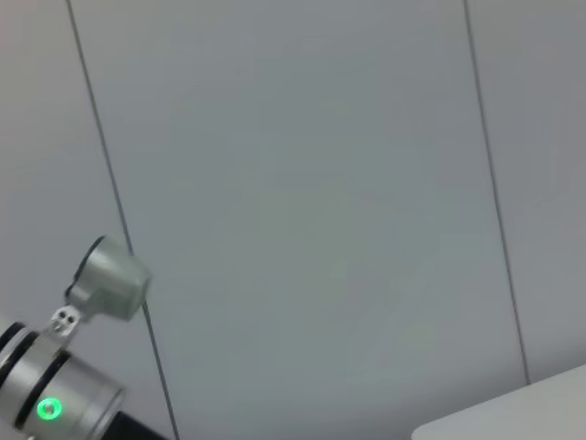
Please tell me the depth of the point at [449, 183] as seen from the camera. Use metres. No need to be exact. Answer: 0.86 metres
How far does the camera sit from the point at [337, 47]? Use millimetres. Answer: 811 millimetres
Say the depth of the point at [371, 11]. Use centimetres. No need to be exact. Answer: 82 centimetres
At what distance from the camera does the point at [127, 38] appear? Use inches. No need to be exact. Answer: 30 inches
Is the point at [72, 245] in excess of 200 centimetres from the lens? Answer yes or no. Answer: no
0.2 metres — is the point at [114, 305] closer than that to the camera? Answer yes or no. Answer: no
